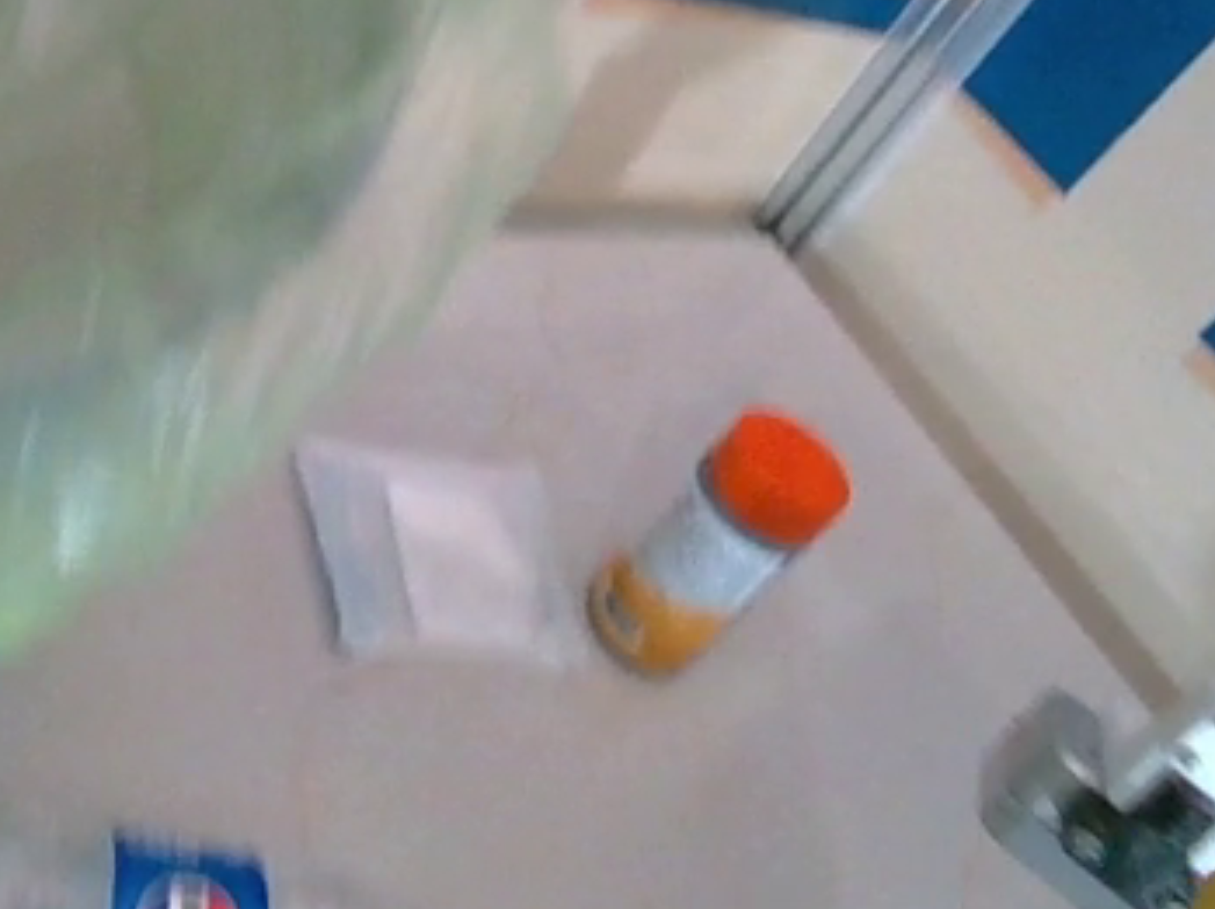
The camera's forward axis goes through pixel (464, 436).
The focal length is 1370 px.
In cm, what is the displacement from the camera's optical center to the orange-capped jar? Use the axes x right, y down, z forward.

[10.8, 1.9, 48.8]

